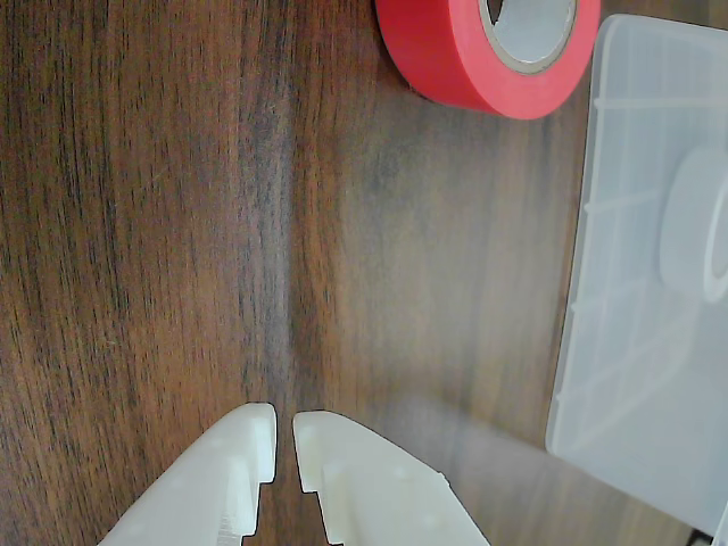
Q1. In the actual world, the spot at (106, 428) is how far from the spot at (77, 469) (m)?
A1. Around 0.021 meters, point to point.

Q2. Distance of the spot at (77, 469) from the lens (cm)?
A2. Its depth is about 11.4 centimeters.

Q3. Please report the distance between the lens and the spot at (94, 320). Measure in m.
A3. Roughly 0.106 meters.

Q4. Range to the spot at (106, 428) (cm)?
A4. Close to 11.6 centimeters.

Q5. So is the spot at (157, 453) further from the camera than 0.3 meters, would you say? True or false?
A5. false

